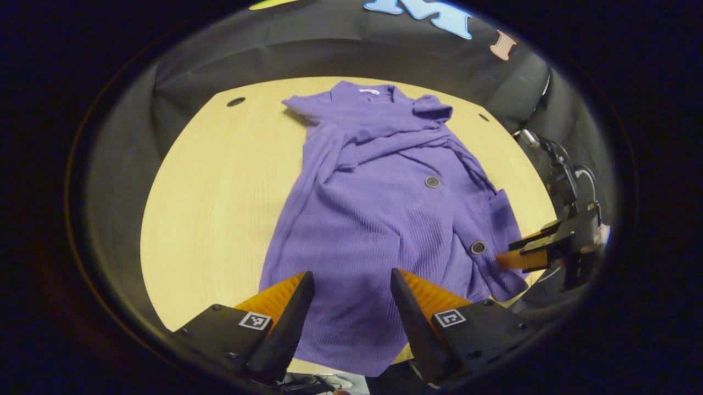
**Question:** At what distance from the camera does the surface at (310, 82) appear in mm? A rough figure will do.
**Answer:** 450 mm, roughly.

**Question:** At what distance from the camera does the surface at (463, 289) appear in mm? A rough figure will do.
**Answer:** 182 mm, roughly.

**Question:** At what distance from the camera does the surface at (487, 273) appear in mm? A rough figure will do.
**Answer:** 184 mm, roughly.

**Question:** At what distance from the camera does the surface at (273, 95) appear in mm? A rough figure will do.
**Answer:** 391 mm, roughly.

